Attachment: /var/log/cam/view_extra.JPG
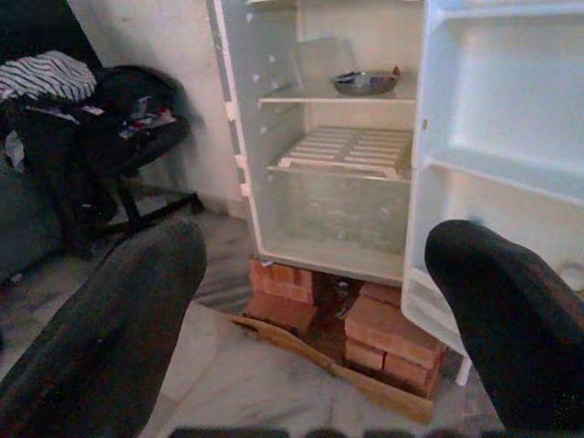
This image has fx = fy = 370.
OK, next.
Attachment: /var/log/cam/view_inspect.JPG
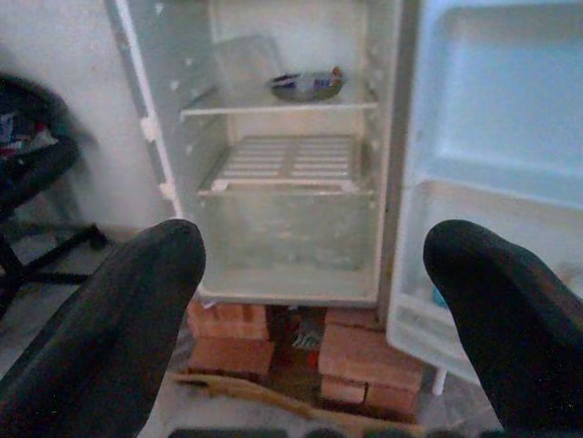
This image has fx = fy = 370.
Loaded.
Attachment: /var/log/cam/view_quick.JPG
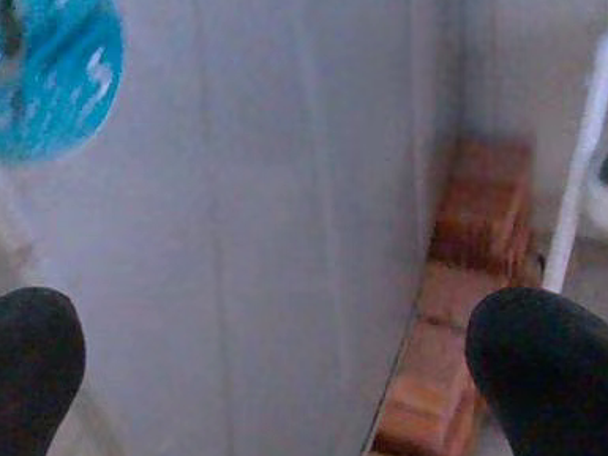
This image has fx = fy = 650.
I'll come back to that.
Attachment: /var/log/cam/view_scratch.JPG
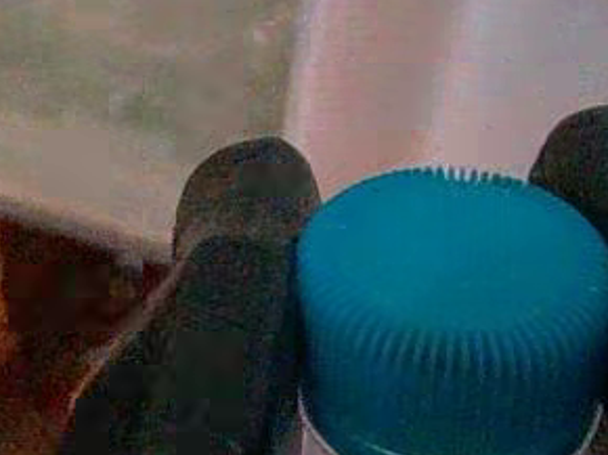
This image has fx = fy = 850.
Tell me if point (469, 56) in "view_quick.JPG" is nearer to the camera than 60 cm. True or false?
false
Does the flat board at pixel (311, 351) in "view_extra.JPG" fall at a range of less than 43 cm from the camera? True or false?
false
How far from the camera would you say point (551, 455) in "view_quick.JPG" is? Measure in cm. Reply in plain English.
It's roughly 8.3 cm from the lens.
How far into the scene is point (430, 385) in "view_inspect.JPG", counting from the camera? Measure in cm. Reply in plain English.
87.2 cm, roughly.
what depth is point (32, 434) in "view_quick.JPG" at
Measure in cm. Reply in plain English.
Looks like 8.1 cm.
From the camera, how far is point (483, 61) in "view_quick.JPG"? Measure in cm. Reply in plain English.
96.1 cm.
